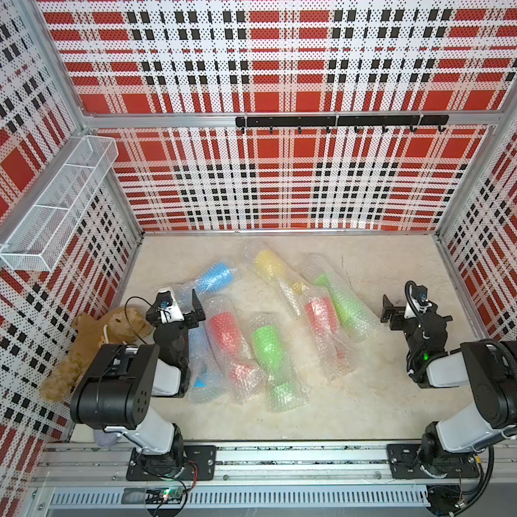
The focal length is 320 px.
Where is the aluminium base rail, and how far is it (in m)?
(251, 477), 0.744 m
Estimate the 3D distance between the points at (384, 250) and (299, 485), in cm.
80.5
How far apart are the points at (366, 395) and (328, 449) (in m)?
0.170
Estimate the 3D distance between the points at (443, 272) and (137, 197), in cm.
111.5
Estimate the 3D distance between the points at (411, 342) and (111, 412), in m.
0.654
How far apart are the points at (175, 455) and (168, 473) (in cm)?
5.6
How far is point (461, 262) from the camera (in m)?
1.157
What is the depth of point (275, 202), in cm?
119.9
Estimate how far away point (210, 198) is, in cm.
117.5
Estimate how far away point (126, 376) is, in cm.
48.5
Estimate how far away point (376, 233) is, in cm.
128.3
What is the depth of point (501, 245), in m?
0.950
